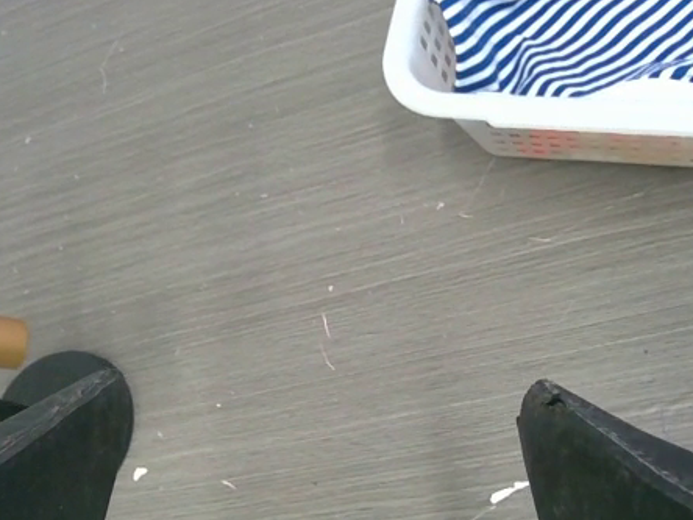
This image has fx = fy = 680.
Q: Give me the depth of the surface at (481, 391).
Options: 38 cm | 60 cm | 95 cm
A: 38 cm
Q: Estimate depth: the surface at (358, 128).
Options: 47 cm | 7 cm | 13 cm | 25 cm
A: 47 cm
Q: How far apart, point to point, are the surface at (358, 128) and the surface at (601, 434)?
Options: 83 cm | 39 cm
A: 39 cm
